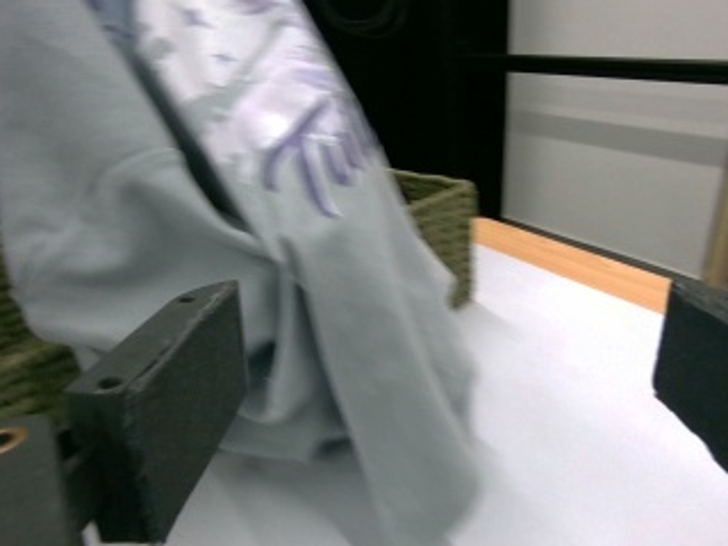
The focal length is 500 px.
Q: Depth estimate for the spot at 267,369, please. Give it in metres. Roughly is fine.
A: Its depth is about 0.23 metres.
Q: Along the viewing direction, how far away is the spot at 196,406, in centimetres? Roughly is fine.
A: 8 centimetres, roughly.
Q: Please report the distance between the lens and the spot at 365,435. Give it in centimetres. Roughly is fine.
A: I'd estimate 21 centimetres.
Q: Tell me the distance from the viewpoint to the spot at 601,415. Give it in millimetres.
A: The spot at 601,415 sits about 323 millimetres away.
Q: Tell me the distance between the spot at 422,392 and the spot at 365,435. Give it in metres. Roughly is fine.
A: Estimated: 0.03 metres.
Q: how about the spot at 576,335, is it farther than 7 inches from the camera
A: yes
